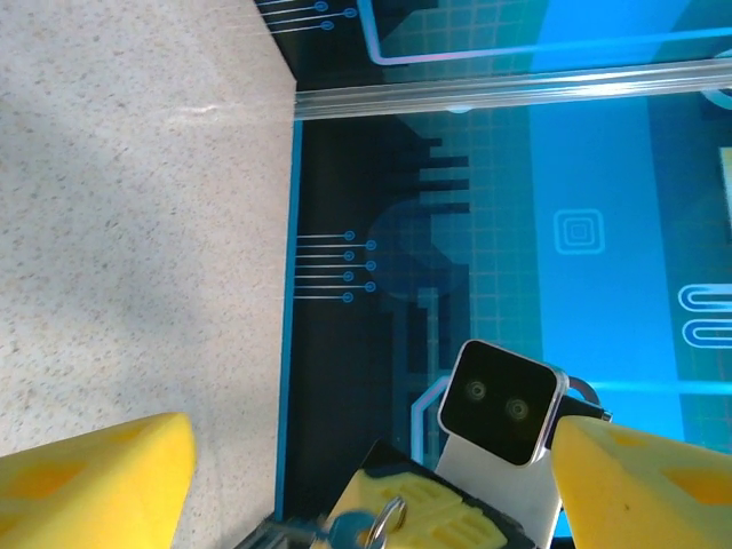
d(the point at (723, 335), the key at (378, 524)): 76 cm
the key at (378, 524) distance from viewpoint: 11 cm
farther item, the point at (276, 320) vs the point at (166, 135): the point at (276, 320)
